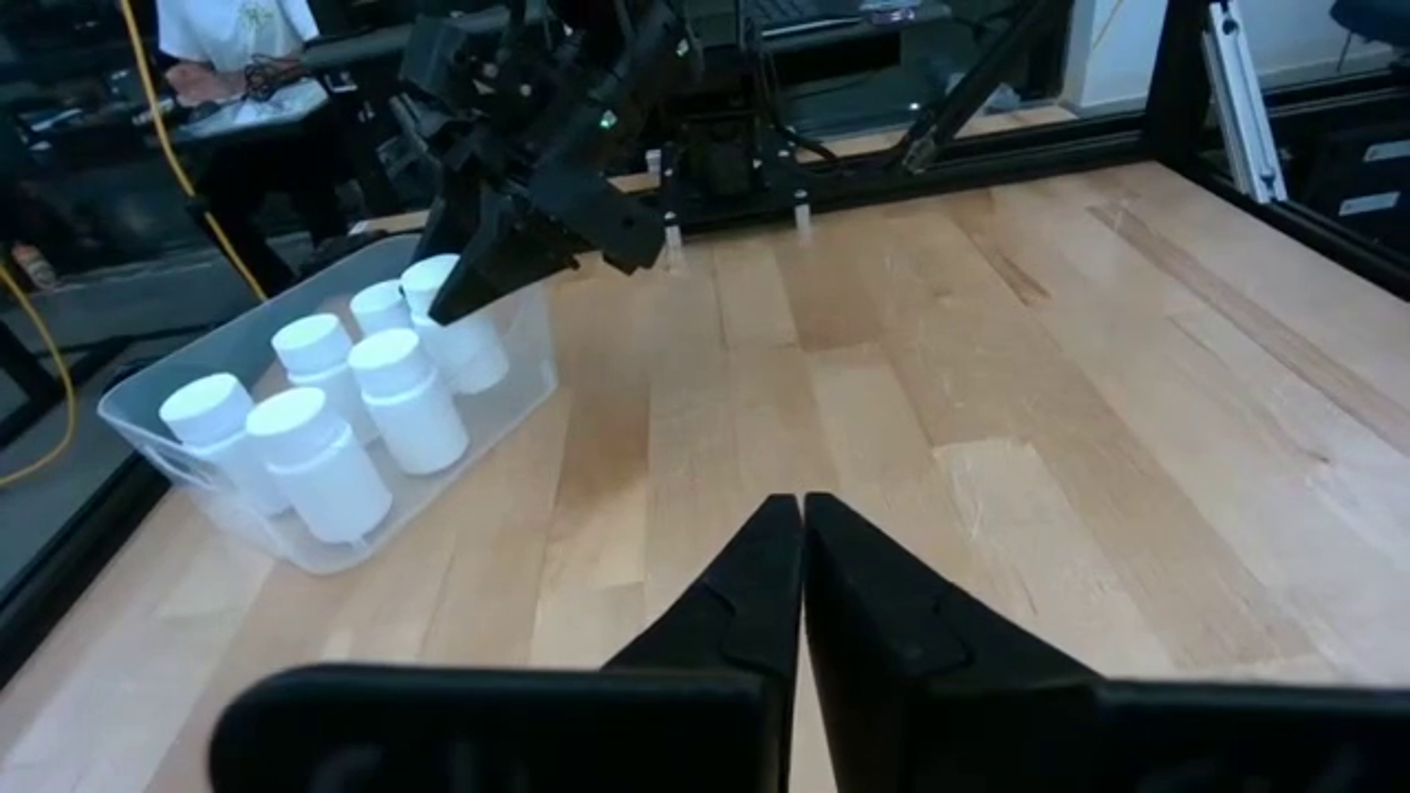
When adding a border on one side to centre the bottle located at <408, 399>, which side gets the border, right or left?

Left

If the white cap located at <203, 410> slid sideways at a constant speed, which way, right or left, would get it out of the photo sooner?

Left

If you guide a person sharing the camera's view toward the white cap located at <203, 410> by clock directions, with 12 straight ahead, is it closer to 3 o'clock or 9 o'clock?

9 o'clock

